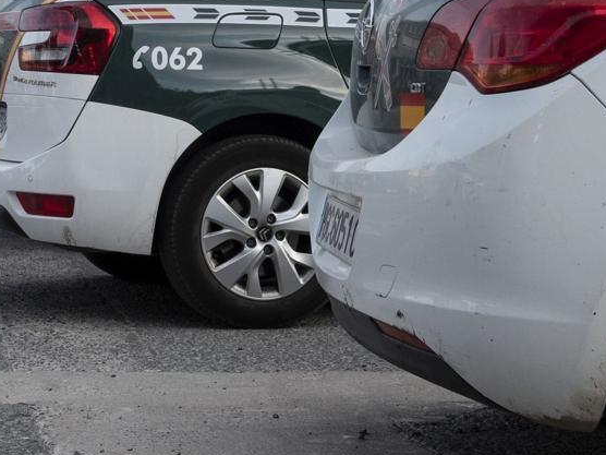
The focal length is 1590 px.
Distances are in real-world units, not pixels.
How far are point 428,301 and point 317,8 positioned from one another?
120 inches

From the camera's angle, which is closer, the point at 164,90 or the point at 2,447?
the point at 2,447

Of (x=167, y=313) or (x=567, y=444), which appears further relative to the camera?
(x=167, y=313)

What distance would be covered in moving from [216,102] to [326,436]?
6.18ft

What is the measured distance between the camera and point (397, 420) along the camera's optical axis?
4647 mm

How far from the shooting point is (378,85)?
12.2 feet

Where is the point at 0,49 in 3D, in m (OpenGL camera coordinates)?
(-1.20, 0.71, -6.32)

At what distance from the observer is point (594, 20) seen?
313 centimetres

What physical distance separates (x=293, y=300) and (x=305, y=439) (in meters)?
1.71

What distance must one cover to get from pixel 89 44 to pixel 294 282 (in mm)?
1183

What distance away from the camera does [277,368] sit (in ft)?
17.9

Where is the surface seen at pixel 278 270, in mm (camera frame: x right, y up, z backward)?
(-93, -161, -6059)

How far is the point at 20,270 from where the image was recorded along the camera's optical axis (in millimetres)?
7973

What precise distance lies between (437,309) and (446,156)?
12.4 inches

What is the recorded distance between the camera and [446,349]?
10.8ft

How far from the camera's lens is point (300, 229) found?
605cm

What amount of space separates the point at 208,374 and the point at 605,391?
7.60ft

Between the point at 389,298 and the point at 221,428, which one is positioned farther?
the point at 221,428

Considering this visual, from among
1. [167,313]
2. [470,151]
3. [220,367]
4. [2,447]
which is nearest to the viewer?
[470,151]

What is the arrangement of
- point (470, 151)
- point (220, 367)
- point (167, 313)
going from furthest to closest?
point (167, 313) → point (220, 367) → point (470, 151)

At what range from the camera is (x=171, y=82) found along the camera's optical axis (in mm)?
5936

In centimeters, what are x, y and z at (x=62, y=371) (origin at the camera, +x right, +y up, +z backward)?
(-80, -48, -536)

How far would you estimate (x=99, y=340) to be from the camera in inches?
236
